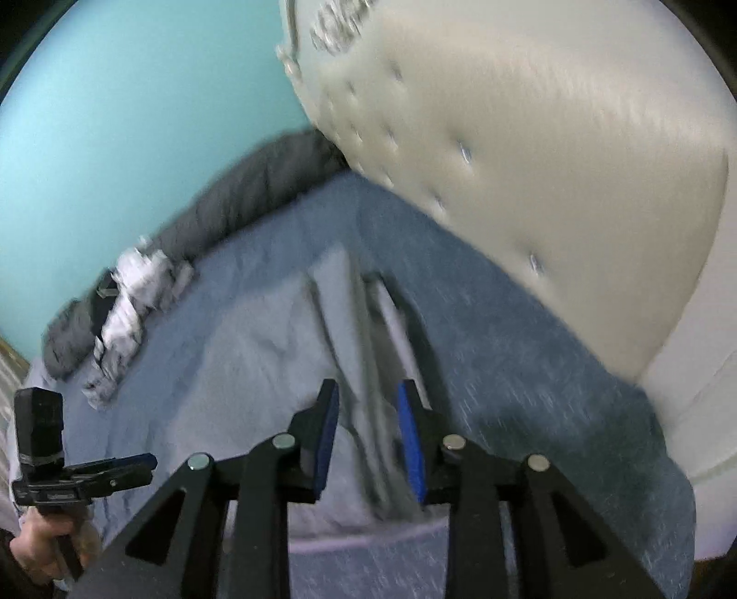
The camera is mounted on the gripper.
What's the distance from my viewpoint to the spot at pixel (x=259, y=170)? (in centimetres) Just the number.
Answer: 73.0
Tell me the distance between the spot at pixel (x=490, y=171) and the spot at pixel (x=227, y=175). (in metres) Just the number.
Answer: 0.867
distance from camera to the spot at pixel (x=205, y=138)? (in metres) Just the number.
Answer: 0.863
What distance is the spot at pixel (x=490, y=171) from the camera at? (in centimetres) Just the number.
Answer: 24.6
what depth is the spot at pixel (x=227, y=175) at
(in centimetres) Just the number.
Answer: 78.5
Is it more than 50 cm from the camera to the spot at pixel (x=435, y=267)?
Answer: No.
